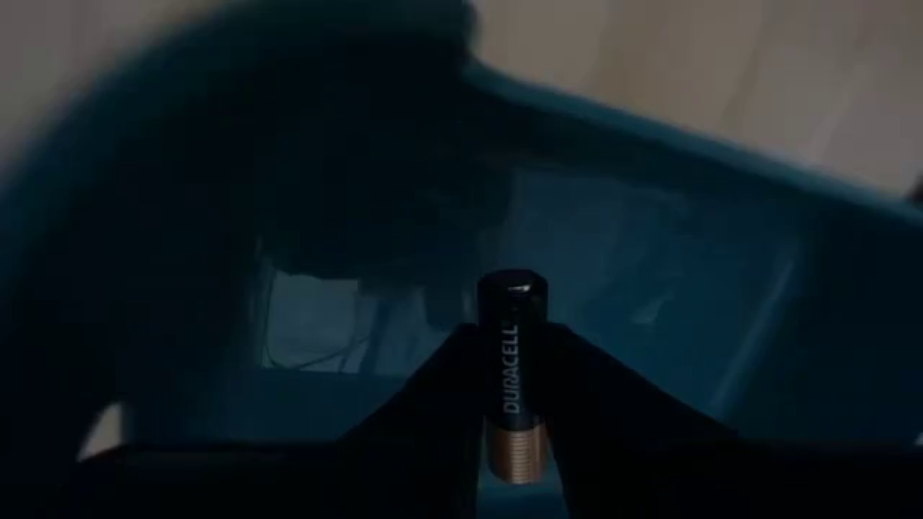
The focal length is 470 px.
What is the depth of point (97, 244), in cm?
9.6
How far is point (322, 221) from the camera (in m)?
0.109
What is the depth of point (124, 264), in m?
0.099
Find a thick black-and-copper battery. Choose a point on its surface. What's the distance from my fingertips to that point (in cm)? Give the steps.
Where the fingertips would meet: pixel (508, 345), depth ~ 11.0 cm
Thick black-and-copper battery: pixel (511, 289), depth ~ 9.1 cm
Ahead = object depth - fingertip depth = 9.1 - 11.0 = -1.9 cm
Right of the fingertips ~ -0.1 cm
Down from the fingertips ~ -1.4 cm
Straight-line distance = sqrt(ahead**2 + right**2 + down**2) = sqrt((-1.9)**2 + (-0.1)**2 + (-1.4)**2) = 2.4 cm
